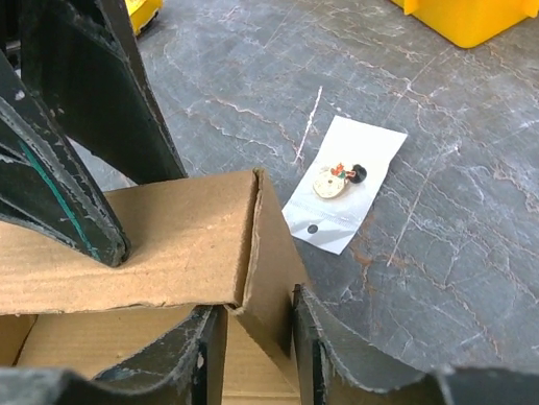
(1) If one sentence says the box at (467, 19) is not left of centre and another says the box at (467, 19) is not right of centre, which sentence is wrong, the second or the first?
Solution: the second
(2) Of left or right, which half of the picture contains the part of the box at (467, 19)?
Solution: right
